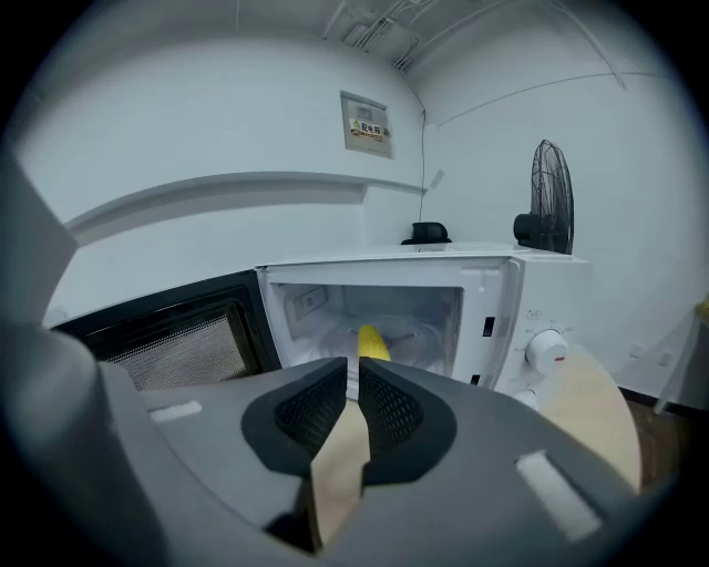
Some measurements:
Does the surface at <487, 292> fall at a range of less than 0.27 m from the camera? (yes/no) Answer: Yes.
The surface at <271, 248> and the surface at <361, 340>: distance? Answer: The distance separating the surface at <271, 248> and the surface at <361, 340> is roughly 0.933 m.
The surface at <271, 248> nearer to the lens than the surface at <369, 218>? (yes/no) Answer: Yes.
